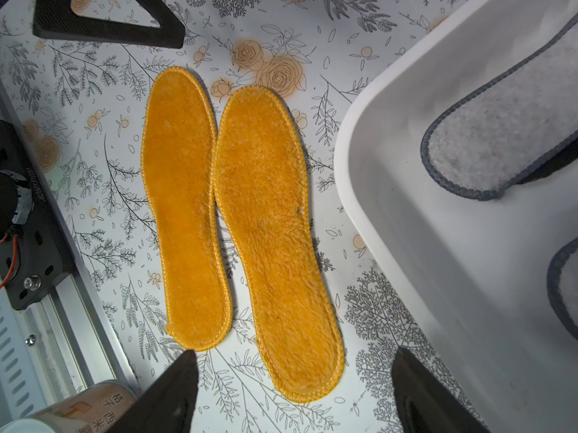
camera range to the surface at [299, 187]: 203 millimetres.
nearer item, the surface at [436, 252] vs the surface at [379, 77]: The surface at [379, 77].
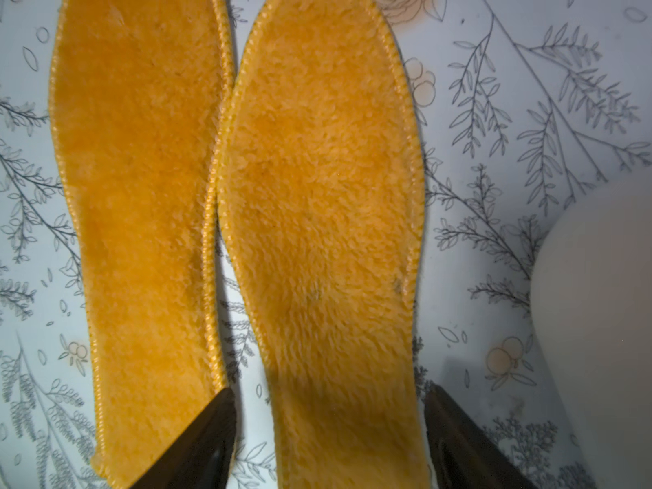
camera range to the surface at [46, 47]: 121 millimetres.
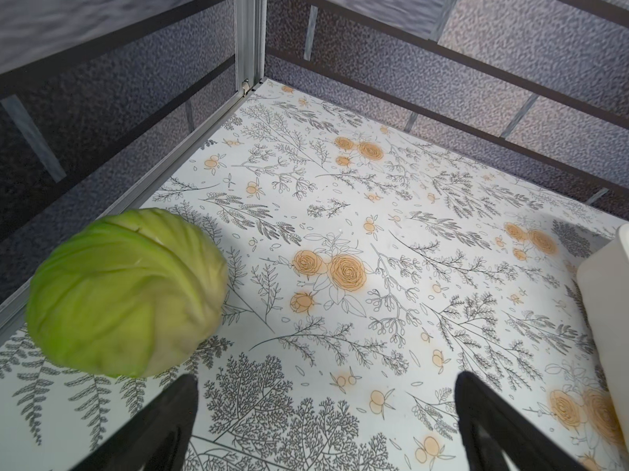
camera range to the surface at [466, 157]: 430 millimetres.
